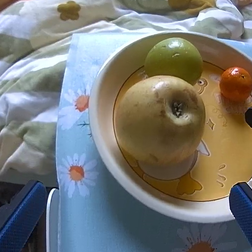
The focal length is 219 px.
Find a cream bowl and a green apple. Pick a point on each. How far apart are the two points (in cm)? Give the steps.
Cream bowl: pixel (102, 130), depth ≈ 17.2 cm
Green apple: pixel (173, 59), depth ≈ 18.6 cm
Gap across the image ≈ 8.6 cm
Depth gap = 18.6 − 17.2 = 1.4 cm
Distance = √(gap across the image² + depth gap²) = √(8.6² + 1.4²) = 8.7 cm
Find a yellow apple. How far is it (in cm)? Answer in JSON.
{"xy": [160, 119], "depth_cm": 14.2}
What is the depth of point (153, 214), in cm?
17.2
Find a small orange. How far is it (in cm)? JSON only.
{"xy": [235, 83], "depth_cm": 20.4}
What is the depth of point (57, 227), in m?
0.143
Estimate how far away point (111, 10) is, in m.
0.560
